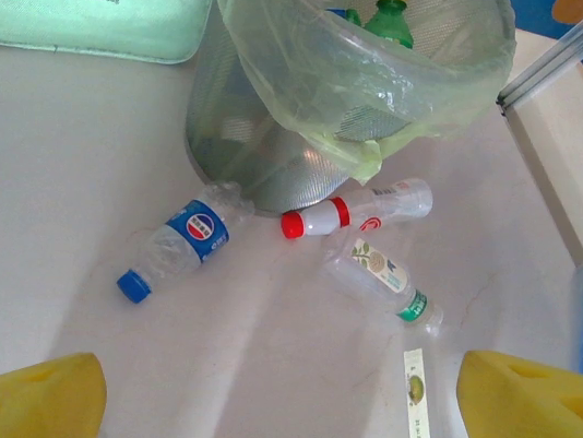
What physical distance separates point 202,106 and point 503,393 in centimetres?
42.6

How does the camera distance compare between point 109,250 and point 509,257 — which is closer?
point 109,250

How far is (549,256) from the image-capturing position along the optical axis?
71.9cm

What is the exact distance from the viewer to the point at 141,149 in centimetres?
49.5

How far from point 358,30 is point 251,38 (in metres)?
0.08

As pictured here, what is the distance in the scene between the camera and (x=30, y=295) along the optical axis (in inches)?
15.05

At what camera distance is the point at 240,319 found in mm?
455

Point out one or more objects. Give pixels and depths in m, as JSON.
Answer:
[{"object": "blue-capped bottle", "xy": [180, 244], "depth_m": 0.409}, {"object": "loose label strip", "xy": [417, 405], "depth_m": 0.471}, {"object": "pale green bag", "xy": [360, 74], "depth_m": 0.284}]

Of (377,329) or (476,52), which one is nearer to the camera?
(476,52)

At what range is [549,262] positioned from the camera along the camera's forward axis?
712 mm

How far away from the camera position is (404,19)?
468mm

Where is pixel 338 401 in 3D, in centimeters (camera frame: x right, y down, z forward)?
(5.0, 19.4, 46.1)

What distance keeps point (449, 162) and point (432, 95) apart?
0.45 metres

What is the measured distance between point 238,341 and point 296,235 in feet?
0.46

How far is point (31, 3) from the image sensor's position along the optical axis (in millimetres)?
434

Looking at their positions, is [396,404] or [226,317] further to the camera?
[396,404]

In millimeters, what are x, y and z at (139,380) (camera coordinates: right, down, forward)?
(-140, 149, 390)

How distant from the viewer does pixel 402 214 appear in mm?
555
